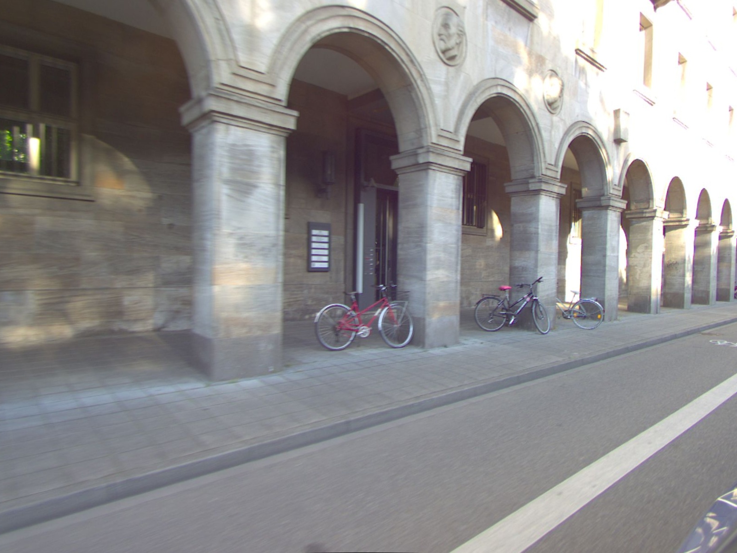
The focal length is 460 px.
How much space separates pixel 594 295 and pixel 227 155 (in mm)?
8848

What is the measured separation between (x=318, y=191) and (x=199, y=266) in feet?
16.7

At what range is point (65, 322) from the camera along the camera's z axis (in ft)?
23.5

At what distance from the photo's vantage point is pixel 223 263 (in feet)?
17.3

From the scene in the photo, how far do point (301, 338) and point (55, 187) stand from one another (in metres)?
4.44

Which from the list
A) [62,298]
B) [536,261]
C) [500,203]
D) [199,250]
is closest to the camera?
[199,250]

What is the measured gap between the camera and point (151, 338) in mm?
7292

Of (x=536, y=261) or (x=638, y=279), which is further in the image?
(x=638, y=279)

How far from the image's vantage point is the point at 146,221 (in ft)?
25.9

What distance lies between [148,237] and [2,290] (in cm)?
218

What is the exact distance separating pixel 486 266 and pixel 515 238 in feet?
13.9

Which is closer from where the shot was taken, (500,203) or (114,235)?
(114,235)

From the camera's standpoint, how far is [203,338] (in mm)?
5438

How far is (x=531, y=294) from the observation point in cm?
983

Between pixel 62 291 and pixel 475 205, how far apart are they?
11.2 m

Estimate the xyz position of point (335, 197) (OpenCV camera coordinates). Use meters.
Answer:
(-0.76, -1.77, 10.55)

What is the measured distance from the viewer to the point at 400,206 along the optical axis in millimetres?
8034

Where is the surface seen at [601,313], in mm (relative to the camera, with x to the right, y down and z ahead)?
(5244, 804, 10340)

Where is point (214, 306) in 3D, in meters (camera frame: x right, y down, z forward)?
(-1.77, 0.33, 5.23)

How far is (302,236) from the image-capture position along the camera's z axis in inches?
394

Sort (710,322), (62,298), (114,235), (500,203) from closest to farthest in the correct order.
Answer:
(62,298), (114,235), (710,322), (500,203)

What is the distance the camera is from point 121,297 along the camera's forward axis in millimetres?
7667

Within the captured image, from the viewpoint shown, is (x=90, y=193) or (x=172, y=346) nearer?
(x=172, y=346)
